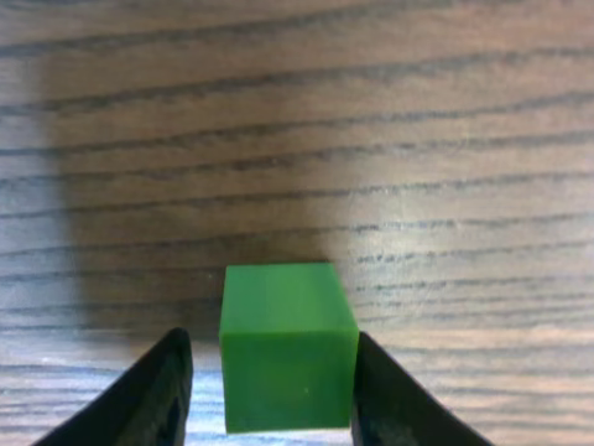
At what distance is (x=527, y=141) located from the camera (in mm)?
98

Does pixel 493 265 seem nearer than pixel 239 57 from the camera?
No

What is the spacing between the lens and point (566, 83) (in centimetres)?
9.5

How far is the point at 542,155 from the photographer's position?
3.92 inches

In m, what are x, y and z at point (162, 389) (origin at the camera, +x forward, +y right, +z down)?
(0.080, -0.027, 0.034)

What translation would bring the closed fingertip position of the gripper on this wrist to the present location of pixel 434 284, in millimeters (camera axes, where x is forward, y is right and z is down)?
(10, 43, -16)

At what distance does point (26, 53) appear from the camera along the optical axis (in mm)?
80

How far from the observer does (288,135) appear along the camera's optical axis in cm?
9.0

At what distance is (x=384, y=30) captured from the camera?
8.7 cm

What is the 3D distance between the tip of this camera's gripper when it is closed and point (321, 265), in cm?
2.5

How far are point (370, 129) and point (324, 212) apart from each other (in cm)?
2.2

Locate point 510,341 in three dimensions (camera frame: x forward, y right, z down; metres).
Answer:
(0.119, 0.060, 0.034)

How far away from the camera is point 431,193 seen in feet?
0.326

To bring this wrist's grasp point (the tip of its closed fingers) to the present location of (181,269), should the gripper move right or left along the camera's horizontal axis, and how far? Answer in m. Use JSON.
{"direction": "left", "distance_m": 0.022}

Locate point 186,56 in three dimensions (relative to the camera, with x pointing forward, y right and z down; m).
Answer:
(0.083, -0.023, -0.035)

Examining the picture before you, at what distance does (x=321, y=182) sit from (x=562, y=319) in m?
0.081

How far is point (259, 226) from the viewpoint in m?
0.097

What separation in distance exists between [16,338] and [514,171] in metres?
0.133

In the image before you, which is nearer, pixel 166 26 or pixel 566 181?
pixel 166 26

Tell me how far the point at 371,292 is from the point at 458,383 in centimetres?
4.4

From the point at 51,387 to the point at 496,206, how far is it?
0.418ft

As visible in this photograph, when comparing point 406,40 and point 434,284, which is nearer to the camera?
point 406,40

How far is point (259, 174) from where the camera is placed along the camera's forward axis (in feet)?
0.304

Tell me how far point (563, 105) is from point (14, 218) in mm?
130

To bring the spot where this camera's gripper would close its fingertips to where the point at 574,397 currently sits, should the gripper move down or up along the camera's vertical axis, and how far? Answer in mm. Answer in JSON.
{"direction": "down", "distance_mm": 22}
